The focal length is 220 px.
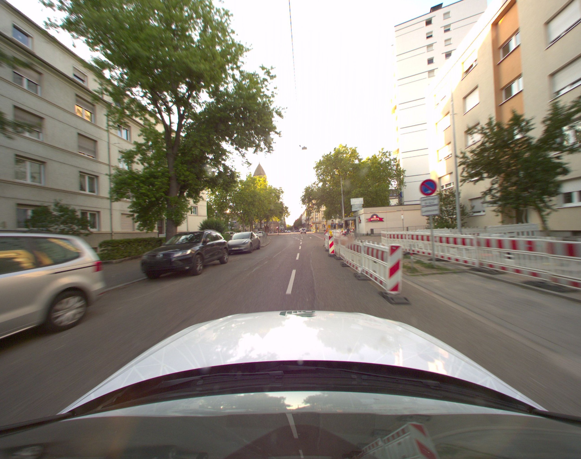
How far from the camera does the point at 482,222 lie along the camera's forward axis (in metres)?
16.5

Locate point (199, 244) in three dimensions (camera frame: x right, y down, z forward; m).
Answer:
(-3.80, 0.65, 8.71)

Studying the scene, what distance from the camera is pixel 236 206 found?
171ft

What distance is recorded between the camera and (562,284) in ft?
14.5

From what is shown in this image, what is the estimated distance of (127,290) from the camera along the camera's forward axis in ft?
21.9

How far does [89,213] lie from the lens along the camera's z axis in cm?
1803

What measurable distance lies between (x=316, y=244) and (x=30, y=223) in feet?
69.0

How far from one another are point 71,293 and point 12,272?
2.54 ft

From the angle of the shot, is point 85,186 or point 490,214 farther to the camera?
point 85,186

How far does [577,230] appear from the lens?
10528 mm

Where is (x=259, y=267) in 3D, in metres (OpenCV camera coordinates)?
(-1.49, 1.66, 9.27)

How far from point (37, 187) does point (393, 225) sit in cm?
3756

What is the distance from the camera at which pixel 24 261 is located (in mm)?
4324

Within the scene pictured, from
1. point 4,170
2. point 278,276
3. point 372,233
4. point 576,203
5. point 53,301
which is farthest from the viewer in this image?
point 372,233

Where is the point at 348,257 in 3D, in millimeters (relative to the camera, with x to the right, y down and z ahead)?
(2154, 1152, 8727)

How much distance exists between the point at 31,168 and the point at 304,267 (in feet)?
63.3

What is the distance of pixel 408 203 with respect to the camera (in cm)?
4863

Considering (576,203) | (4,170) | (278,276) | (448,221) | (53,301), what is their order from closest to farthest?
1. (53,301)
2. (278,276)
3. (576,203)
4. (4,170)
5. (448,221)

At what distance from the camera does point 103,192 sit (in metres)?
19.0

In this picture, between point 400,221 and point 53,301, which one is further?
point 400,221

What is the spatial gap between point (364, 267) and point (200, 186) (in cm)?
1306

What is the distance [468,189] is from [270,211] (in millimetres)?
64957

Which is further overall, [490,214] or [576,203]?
[490,214]
